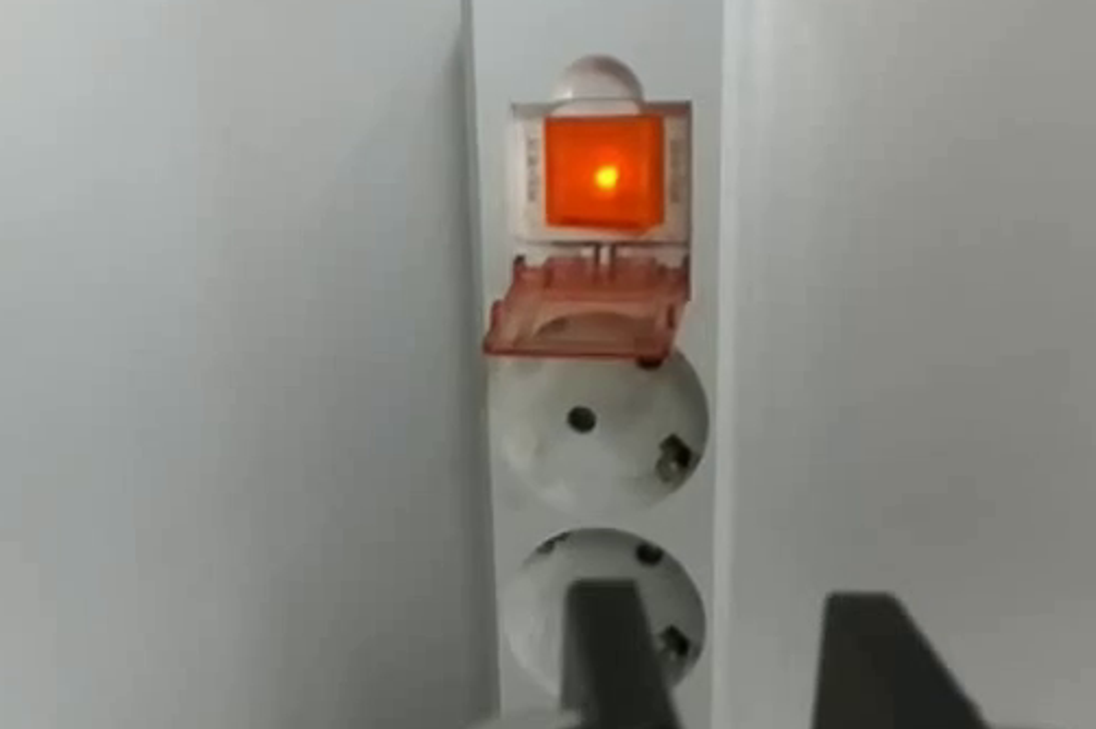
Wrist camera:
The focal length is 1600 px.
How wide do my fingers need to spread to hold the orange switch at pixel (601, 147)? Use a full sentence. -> For the orange switch at pixel (601, 147), the width is 2.0 centimetres.
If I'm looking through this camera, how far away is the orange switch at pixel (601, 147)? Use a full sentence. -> The estimated depth of the orange switch at pixel (601, 147) from the camera is 28.0 centimetres.
